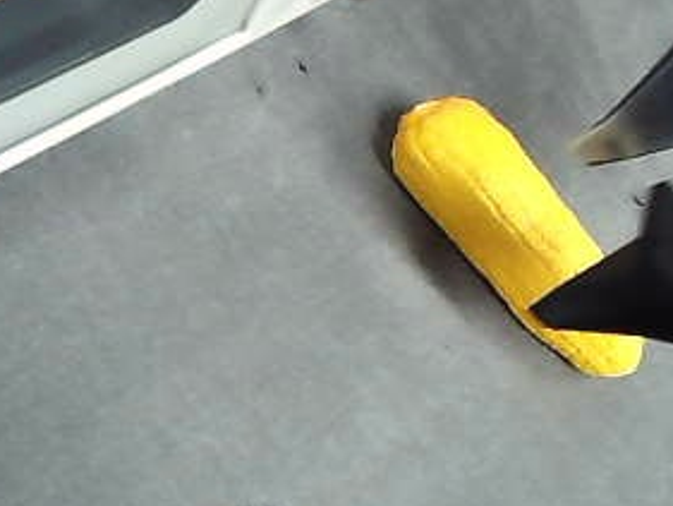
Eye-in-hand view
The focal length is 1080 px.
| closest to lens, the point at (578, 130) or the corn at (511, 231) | the corn at (511, 231) |
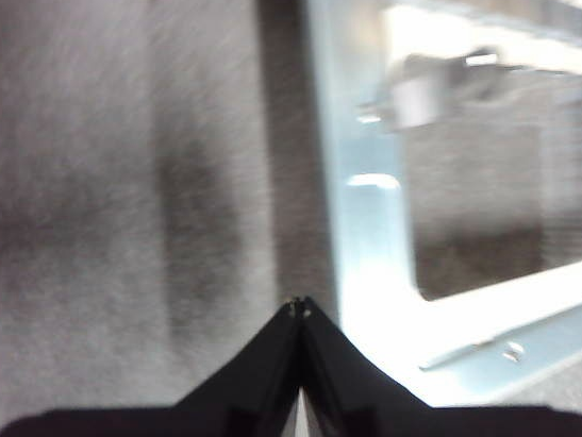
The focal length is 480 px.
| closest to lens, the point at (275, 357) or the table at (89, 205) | the point at (275, 357) |
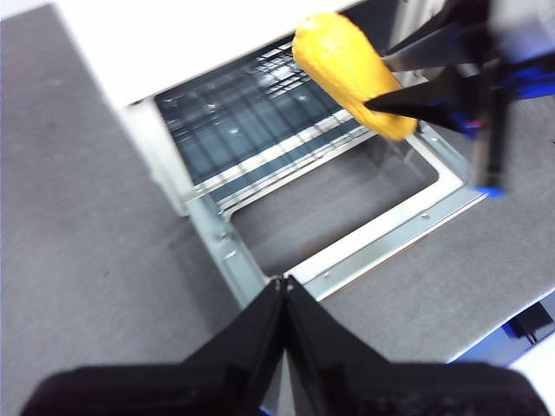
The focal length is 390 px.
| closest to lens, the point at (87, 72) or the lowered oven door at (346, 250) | the lowered oven door at (346, 250) |
